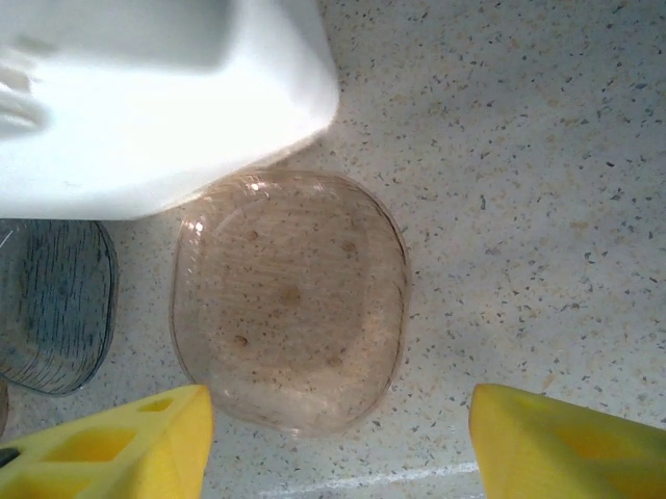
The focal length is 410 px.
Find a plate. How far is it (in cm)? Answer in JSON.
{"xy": [291, 301], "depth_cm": 24.3}
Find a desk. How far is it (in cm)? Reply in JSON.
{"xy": [541, 156], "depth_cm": 19.8}
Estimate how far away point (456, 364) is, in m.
0.21
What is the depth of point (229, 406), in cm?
25.7
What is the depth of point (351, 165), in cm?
23.0
